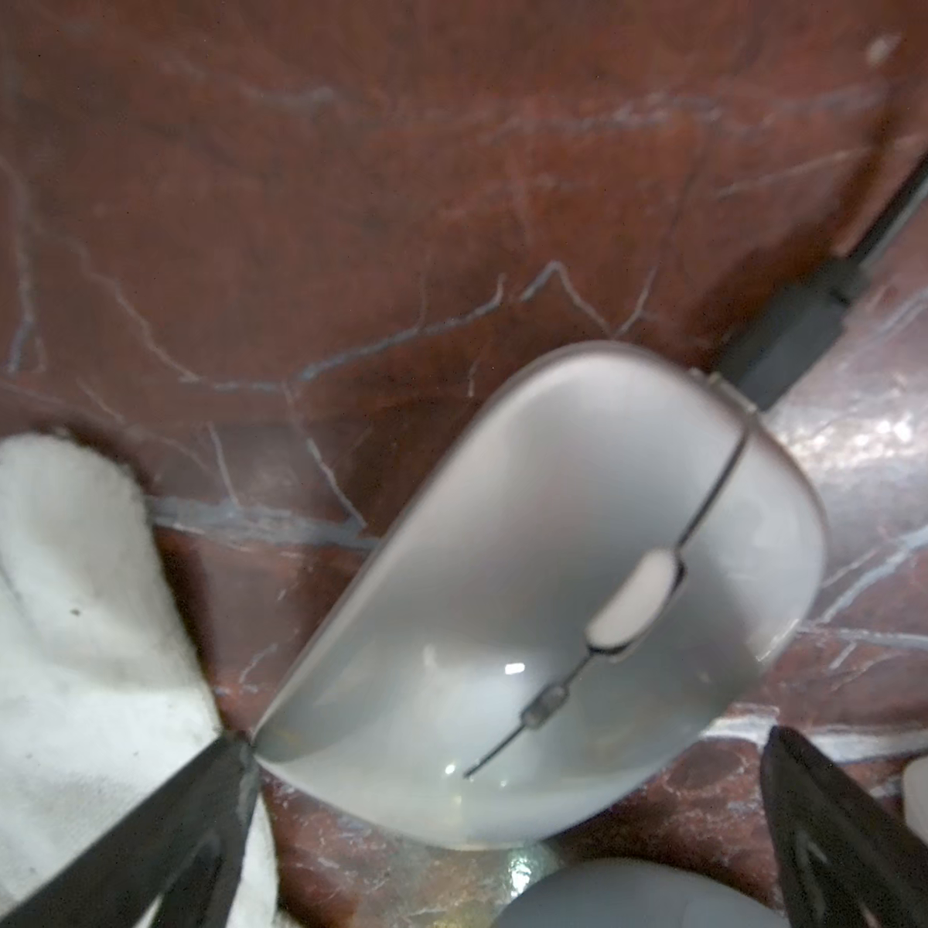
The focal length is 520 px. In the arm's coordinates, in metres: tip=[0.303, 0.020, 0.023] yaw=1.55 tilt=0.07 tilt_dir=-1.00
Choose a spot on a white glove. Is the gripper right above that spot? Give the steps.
White glove: at (13, 694)
Where the gripper would land: (507, 756)
Offset right in the picture ~ -0.104 m
Offset up in the picture ~ -0.002 m
Picture right, in the arm's axes = (cos(yaw), sin(yaw)) = (cos(1.55), sin(1.55)) = (0.021, 1.000)
Picture up, in the arm's axes = (-sin(yaw), cos(yaw)) = (-1.000, 0.021)
Move = offset right * picture right + offset up * picture up = -0.104 * (0.021, 1.000) + (-0.002) * (-1.000, 0.021) = (0.000, -0.104) m
Goal = tip + move = (0.303, 0.020) + (0.000, -0.104) = (0.303, -0.084) m
Distance to move = sqrt(0.000**2 + (-0.104)**2) = 0.104 m
Lined up (within 0.02 m)? 0.104 >= 0.02, so no
